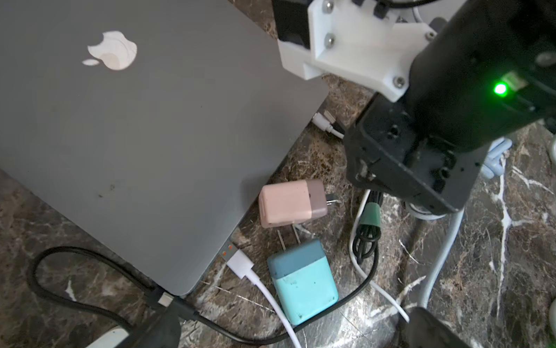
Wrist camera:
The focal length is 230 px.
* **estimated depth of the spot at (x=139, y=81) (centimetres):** 19
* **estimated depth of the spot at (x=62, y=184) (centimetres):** 16
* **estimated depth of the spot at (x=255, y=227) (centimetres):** 19
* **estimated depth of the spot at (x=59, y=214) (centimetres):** 17
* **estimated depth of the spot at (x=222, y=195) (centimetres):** 18
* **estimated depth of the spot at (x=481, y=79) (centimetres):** 9
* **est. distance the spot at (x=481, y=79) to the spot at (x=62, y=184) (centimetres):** 24
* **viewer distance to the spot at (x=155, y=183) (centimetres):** 18
